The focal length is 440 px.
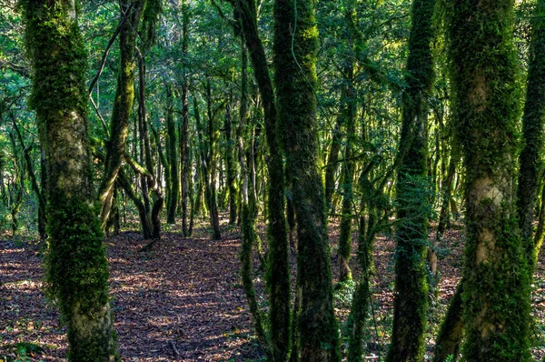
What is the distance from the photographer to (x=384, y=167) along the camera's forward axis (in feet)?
18.6

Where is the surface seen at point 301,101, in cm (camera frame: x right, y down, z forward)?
(30, -84, 459)

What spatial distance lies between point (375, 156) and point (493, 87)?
2.12 meters

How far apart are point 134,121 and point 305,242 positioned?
21.1m

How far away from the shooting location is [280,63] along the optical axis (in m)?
4.68

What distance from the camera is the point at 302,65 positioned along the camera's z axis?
4781 millimetres

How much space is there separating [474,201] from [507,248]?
0.35m

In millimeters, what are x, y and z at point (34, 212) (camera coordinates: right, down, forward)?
(-11980, 1581, 22031)

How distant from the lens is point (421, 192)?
4973 millimetres

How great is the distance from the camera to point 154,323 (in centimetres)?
990

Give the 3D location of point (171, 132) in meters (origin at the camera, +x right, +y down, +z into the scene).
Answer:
(-5.51, -2.64, 23.75)

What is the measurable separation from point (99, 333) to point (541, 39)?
22.7ft

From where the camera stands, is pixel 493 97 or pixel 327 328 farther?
pixel 327 328

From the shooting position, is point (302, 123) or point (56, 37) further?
point (302, 123)

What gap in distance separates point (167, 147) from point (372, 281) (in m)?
19.2

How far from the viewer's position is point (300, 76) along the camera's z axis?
4633 millimetres

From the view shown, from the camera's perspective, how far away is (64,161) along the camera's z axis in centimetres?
378

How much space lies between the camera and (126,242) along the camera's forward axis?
18453 millimetres

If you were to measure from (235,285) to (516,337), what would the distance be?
11.1m

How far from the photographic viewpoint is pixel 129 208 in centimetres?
3362

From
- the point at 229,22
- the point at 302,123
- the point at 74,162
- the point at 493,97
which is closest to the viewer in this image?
the point at 493,97

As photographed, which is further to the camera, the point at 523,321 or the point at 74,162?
the point at 74,162

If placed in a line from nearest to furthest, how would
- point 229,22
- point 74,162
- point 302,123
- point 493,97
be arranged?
point 493,97, point 74,162, point 302,123, point 229,22
